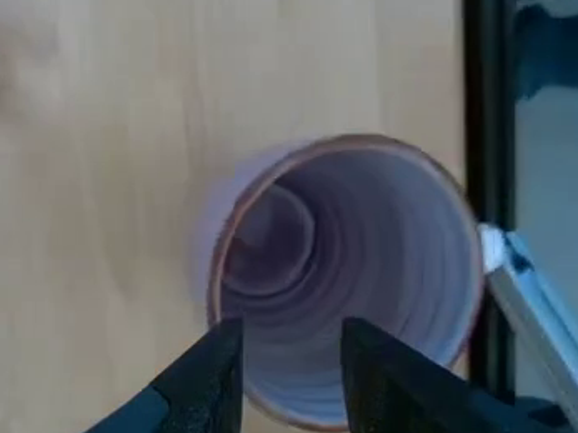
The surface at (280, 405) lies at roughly 0.152 meters from the camera.
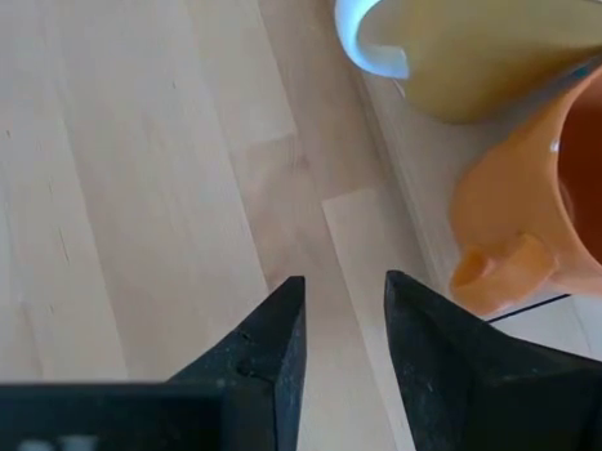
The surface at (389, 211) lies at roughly 0.269 meters from the camera.
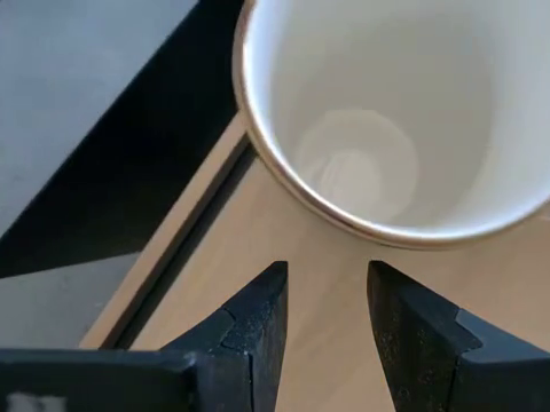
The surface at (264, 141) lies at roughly 0.090 meters from the camera.
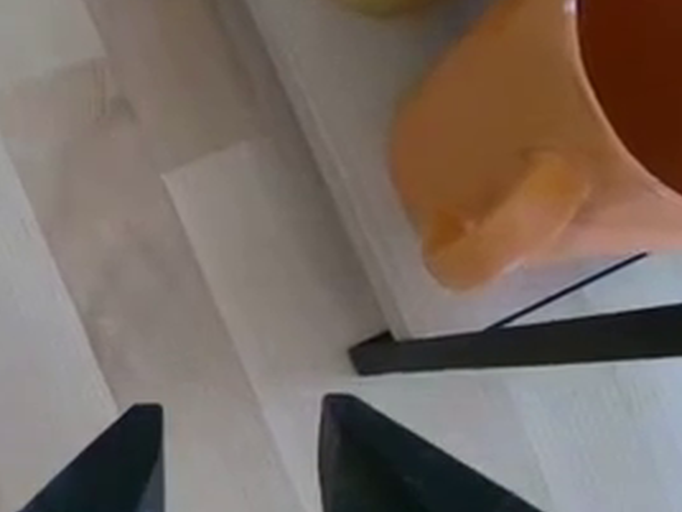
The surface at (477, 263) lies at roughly 0.204 meters from the camera.
